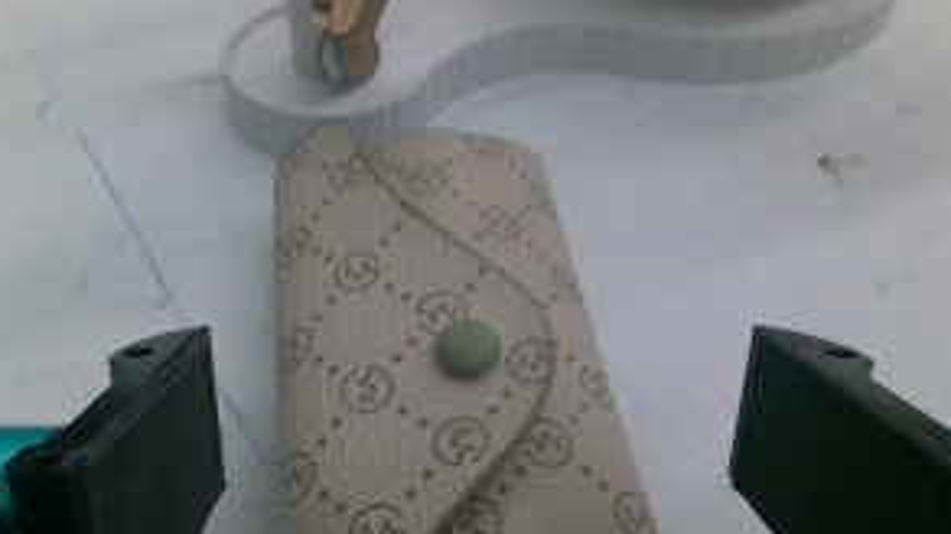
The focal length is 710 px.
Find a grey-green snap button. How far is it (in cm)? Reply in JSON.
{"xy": [467, 340], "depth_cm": 11.4}
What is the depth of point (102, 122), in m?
0.195
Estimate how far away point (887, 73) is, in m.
0.216
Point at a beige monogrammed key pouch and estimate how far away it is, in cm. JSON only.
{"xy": [473, 532], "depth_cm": 10.5}
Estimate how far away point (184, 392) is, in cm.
8.7
